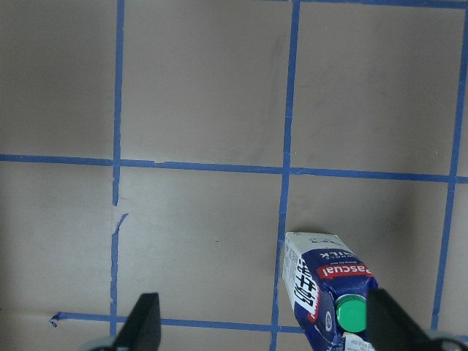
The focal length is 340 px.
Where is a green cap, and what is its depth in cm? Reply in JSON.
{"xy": [349, 305], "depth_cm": 30.6}
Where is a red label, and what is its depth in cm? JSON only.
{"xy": [327, 272], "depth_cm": 33.0}
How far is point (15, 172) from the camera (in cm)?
49.3
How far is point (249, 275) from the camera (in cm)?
50.4
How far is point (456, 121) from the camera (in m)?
0.474
